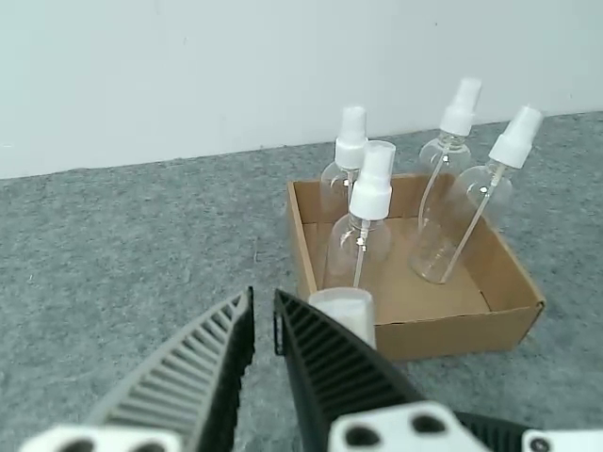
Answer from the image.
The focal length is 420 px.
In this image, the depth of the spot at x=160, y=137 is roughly 0.47 m.
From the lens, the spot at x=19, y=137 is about 0.44 m away.
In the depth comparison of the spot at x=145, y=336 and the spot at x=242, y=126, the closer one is the spot at x=145, y=336.
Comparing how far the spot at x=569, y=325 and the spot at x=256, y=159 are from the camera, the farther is the spot at x=256, y=159.
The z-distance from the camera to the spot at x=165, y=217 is 0.40 m.
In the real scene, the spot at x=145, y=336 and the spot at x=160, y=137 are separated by 0.25 m, point to point.
